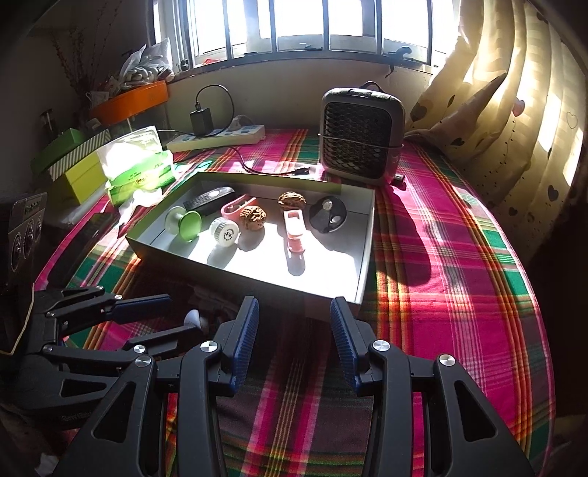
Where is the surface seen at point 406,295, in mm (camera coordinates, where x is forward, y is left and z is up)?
(176, -98, -49)

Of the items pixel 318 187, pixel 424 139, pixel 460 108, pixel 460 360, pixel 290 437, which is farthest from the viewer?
pixel 424 139

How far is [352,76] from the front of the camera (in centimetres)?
46.0

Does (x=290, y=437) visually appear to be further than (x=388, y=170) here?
No

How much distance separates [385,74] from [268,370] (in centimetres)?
64.2

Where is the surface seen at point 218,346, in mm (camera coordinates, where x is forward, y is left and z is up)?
(74, 28, -40)

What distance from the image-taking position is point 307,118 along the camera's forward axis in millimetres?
563

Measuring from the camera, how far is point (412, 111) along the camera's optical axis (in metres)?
0.429

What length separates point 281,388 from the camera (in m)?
0.128

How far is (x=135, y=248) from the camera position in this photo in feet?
0.661

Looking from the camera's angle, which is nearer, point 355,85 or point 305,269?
point 305,269

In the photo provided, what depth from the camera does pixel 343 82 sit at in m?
0.475

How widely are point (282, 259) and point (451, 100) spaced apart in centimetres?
56.8

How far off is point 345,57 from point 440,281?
1.845 ft

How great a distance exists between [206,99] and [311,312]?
0.688 m

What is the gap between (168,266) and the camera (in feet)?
0.636

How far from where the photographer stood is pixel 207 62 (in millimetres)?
557

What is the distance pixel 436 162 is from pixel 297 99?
388mm

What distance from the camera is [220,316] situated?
0.554 ft

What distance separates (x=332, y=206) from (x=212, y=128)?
1.443ft

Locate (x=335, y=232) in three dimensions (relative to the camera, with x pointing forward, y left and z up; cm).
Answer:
(23.4, -4.4, 0.7)

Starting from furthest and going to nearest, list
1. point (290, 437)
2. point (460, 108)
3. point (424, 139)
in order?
point (424, 139), point (460, 108), point (290, 437)
